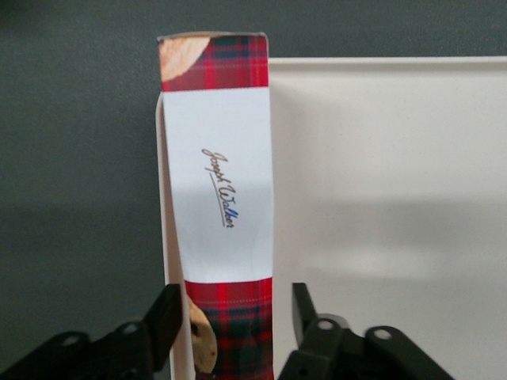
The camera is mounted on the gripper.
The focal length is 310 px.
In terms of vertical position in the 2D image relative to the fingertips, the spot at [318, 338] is further down.
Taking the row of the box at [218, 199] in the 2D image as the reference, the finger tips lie below it.
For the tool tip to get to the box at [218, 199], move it 0.2 cm to the left, 5.8 cm up and 3.9 cm back.
